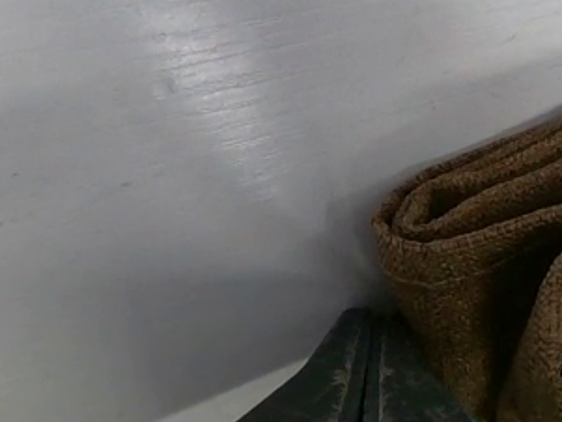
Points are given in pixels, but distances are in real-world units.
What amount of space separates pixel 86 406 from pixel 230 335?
0.027m

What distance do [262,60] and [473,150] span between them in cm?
4.8

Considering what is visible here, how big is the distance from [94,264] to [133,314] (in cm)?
1.2

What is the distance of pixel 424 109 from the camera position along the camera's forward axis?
131mm

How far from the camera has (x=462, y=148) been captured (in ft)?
0.457

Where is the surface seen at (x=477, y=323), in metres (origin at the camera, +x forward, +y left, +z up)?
(0.128, -0.035, -0.020)

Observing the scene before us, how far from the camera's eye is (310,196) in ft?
0.428

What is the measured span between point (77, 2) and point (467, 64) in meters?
0.066

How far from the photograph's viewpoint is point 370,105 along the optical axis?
126 mm

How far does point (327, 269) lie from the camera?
0.140 metres

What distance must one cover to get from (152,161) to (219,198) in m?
0.013

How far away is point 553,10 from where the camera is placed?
132mm

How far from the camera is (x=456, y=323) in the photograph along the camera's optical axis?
0.127 metres

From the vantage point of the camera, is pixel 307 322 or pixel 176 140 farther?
pixel 307 322

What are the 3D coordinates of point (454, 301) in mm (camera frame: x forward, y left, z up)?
(125, -30, -16)

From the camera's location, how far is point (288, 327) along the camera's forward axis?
5.65 inches

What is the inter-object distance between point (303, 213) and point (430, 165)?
0.088 ft

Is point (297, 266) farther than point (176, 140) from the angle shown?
Yes

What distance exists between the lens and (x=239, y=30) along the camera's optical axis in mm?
111

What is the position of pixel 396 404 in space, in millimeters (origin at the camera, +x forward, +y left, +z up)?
(91, -15, -25)
